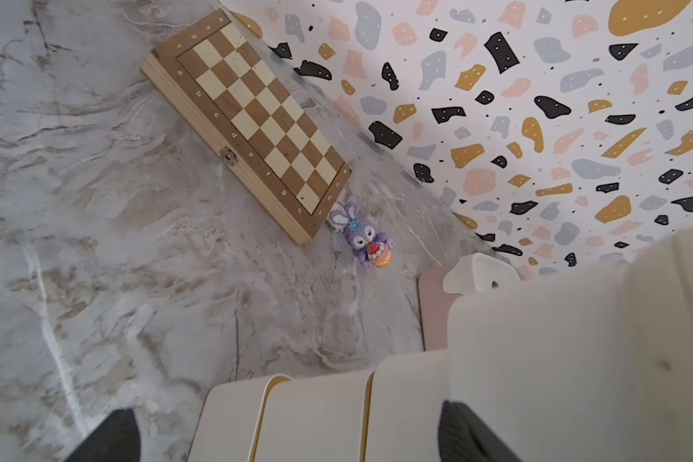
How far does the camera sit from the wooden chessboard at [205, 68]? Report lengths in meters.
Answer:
0.415 meters
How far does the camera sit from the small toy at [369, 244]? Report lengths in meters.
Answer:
0.490 meters
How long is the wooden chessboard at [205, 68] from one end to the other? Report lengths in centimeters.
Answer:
23.5 centimeters
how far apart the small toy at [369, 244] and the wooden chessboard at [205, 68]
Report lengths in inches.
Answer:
10.4 inches
